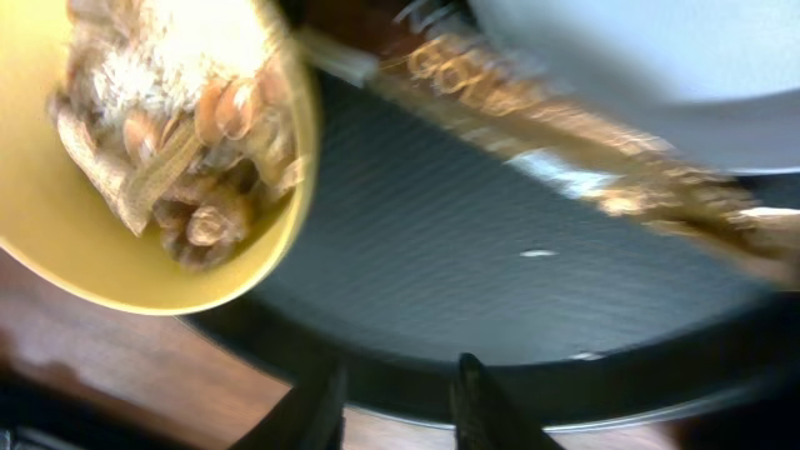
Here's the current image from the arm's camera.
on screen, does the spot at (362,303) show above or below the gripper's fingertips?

above

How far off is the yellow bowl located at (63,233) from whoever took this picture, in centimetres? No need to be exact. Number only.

14

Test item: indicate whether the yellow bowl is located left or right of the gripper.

left

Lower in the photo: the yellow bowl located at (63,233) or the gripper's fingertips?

the gripper's fingertips

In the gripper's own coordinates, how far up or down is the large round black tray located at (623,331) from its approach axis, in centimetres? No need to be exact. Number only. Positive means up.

-4

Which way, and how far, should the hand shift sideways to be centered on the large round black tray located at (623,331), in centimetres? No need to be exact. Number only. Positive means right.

+9

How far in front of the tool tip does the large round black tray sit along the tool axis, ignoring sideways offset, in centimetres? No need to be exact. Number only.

6

